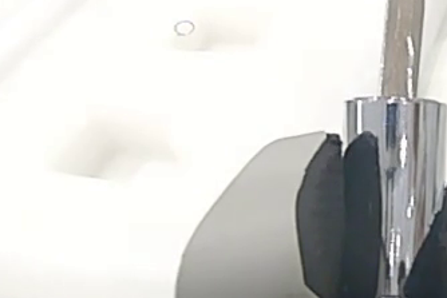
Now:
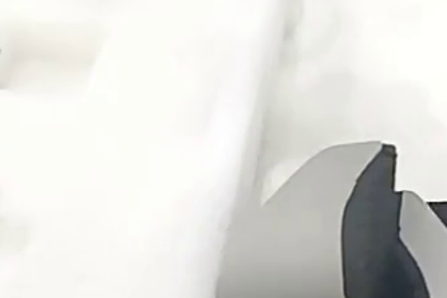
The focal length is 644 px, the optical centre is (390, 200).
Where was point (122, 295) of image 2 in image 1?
hidden
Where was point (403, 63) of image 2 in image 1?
out of view
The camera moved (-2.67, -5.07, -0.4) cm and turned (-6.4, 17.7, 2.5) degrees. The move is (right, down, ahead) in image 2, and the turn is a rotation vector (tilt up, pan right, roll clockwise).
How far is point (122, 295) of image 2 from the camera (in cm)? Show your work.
Same point in image 1: hidden, so can't triangulate
Depth by eye ≈ 20.9 cm
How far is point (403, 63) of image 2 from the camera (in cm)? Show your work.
Same point in image 1: out of view, so can't triangulate
Depth by eye ≈ 36.7 cm
